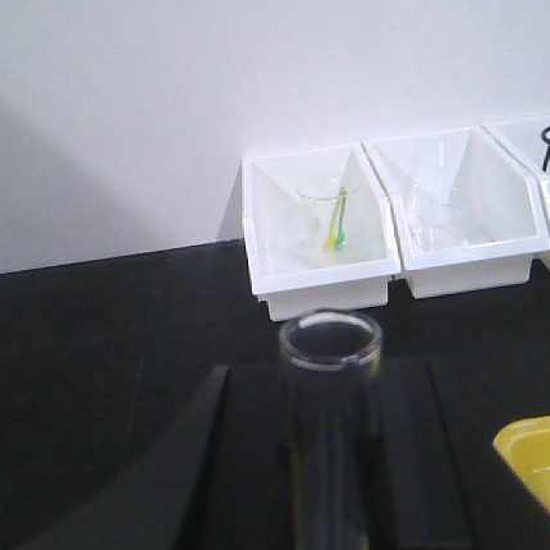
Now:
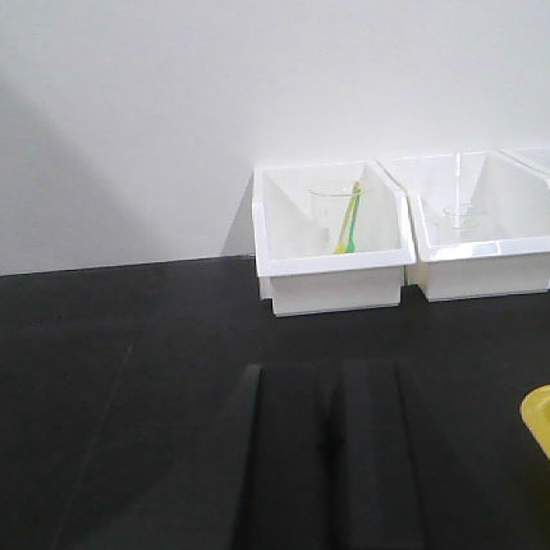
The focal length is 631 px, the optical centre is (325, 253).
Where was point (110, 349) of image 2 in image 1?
[122, 366]
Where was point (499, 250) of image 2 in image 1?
[479, 254]
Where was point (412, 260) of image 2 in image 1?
[397, 269]
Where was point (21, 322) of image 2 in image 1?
[34, 334]
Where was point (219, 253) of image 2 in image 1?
[215, 239]
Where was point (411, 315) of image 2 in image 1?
[398, 317]
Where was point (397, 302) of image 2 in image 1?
[385, 301]
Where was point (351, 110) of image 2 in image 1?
[335, 96]
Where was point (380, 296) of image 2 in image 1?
[369, 298]
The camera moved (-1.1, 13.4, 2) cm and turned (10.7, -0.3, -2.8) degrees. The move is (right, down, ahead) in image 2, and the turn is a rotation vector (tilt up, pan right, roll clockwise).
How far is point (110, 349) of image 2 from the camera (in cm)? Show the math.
In image 1: (122, 366)
Lens distortion: small
Without the rotation = (122, 366) rotated by (-10.7, 0.3, 2.8) degrees = (107, 482)
Shift in y = 482 − 349 = 133 px
Pixels from centre = 482 − 253 = 229 px
Depth = (focal length × move down − pixels from centre × move ahead) / shift = (631 × 13.4 − 229 × 2) / 133 = (8455.4 − 458) / 133 = 7997.4 / 133 = 60.1 cm
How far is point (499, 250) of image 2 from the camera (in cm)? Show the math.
In image 1: (479, 254)
Lens distortion: small
Without the rotation = (479, 254) rotated by (-10.7, 0.3, 2.8) degrees = (482, 381)
Shift in y = 381 − 250 = 131 px
Pixels from centre = 381 − 253 = 128 px
Depth = (focal length × move down − pixels from centre × move ahead) / shift = (631 × 13.4 − 128 × 2) / 131 = (8455.4 − 256) / 131 = 8199.4 / 131 = 62.6 cm
